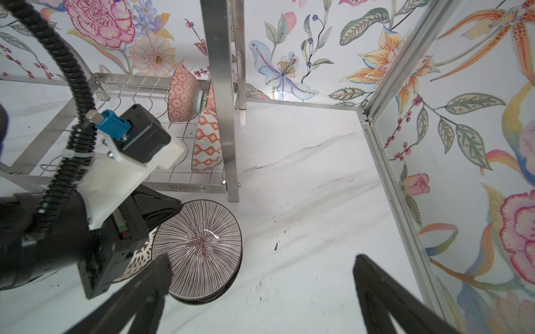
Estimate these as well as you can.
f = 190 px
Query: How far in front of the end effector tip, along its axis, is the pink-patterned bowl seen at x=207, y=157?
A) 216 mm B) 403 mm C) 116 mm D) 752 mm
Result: A
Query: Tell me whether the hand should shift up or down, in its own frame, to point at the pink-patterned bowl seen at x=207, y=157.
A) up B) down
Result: B
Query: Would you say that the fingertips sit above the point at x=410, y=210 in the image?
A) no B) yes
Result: A
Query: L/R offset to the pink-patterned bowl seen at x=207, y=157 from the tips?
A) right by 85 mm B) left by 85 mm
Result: B
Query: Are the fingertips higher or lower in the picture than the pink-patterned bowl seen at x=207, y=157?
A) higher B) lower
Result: B
